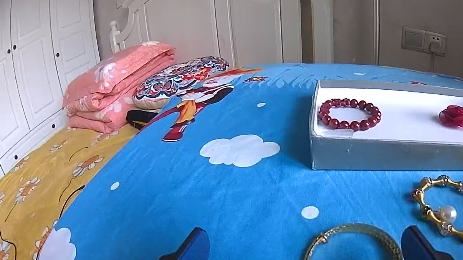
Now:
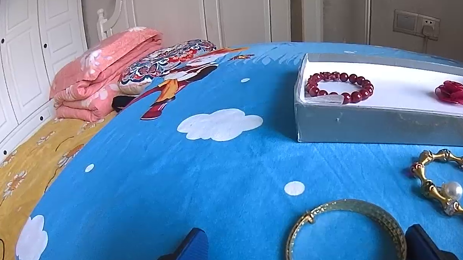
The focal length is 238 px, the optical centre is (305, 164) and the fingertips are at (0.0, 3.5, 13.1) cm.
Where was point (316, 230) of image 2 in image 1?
[329, 249]
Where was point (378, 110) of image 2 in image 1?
[383, 142]
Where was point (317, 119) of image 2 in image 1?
[329, 149]
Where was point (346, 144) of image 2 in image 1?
[355, 172]
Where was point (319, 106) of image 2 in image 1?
[332, 138]
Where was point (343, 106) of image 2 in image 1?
[353, 139]
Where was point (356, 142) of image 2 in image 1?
[364, 169]
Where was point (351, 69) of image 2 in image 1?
[360, 96]
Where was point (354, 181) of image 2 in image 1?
[362, 206]
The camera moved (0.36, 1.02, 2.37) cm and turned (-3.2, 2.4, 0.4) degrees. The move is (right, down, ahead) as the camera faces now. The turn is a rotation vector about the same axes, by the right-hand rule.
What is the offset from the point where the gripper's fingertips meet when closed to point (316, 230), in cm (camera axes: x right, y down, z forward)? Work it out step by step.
Same point in image 1: (329, 249)
Lens distortion: small
With the camera's turn undone = (329, 249) rotated by (3.2, -2.4, -0.4) degrees = (319, 234)
Shift in y = 234 - 230 = 4 px, too small to triangulate
Estimated depth ~ 12.3 cm
Right of the camera = (x - centre x) * depth / focal length = (316 - 305) * 12.3 / 238 = 0.6 cm
Down from the camera = (y - centre y) * depth / focal length = (230 - 164) * 12.3 / 238 = 3.4 cm
From the fingertips = (right, down, depth) - fingertips = (0.6, 3.4, 12.3) - (0.0, 3.5, 13.1) = (0.6, -0.1, -0.8) cm
Between the fingers? yes
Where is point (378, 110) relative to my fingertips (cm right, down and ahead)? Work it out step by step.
Same point in image 1: (383, 142)
Lens distortion: too large to triangulate
Estimated depth ~ 16.2 cm
Right of the camera ~ 5.2 cm
Down from the camera ~ -3.9 cm
From the fingertips = (right, down, depth) - fingertips = (5.2, -3.9, 16.2) - (0.0, 3.5, 13.1) = (5.2, -7.4, 3.1) cm
Between the fingers? no
